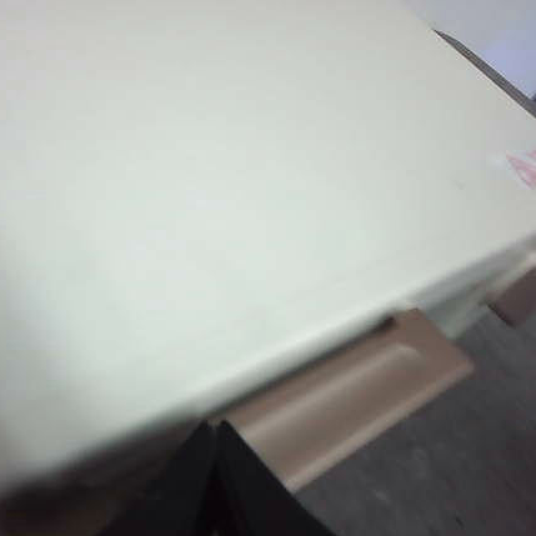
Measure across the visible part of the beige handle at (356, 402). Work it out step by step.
True size ≈ 2.4 cm
Opposite edges: (325, 357), (378, 433)
Size in pixels = √((378 − 325)² + (433 − 357)²) = 93 px
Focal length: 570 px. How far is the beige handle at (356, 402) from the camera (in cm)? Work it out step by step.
Depth = focal length × true size ÷ size in pixels = 570 × 2.4 ÷ 93 = 14.7 cm
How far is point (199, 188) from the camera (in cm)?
16.4
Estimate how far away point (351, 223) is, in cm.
17.4
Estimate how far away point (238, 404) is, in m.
0.14
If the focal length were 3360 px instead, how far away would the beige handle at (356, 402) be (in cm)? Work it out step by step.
Depth = focal length × true size ÷ size in pixels = 3360 × 2.4 ÷ 93 = 86.7 cm
